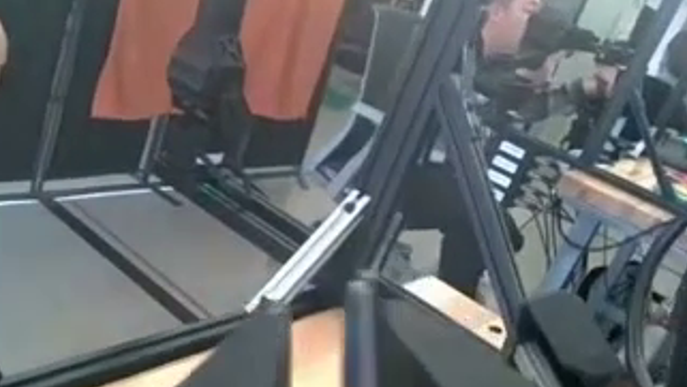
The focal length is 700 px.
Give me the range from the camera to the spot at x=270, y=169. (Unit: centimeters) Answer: Roughly 339.1 centimeters.
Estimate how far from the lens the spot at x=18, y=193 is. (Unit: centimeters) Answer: Estimated at 204.5 centimeters.
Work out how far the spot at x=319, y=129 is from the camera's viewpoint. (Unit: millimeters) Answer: It's 3488 millimeters away.
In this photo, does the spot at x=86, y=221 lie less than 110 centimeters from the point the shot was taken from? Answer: no
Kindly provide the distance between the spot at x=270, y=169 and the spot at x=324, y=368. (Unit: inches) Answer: Somewhere around 113.3 inches.
